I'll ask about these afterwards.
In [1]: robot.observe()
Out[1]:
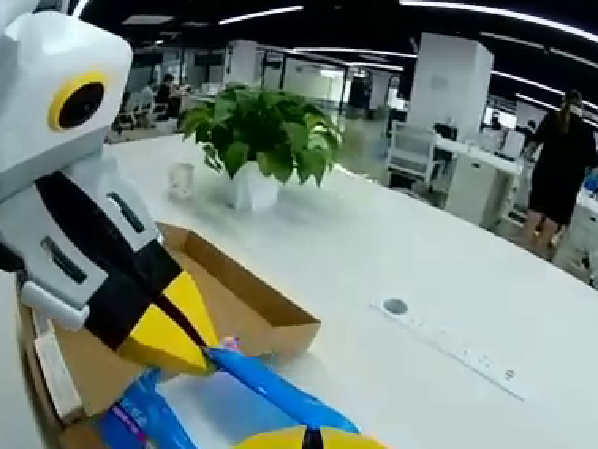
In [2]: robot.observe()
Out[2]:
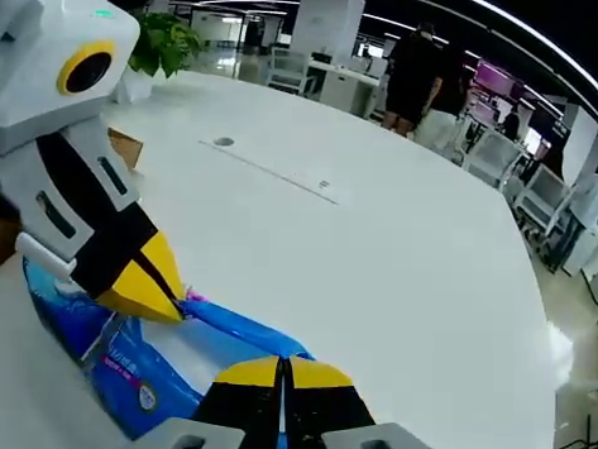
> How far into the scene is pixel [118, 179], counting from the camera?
~0.122 meters
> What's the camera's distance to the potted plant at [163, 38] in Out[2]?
~0.515 meters
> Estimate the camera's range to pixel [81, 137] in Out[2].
~0.101 meters
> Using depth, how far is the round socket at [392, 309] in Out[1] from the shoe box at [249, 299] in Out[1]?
~0.228 meters
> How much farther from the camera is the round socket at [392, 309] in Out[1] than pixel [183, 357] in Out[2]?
0.385 meters
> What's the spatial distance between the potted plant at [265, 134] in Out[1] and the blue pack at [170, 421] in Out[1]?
~0.639 meters
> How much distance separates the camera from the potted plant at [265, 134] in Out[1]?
~0.696 meters
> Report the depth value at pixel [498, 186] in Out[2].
~1.937 meters
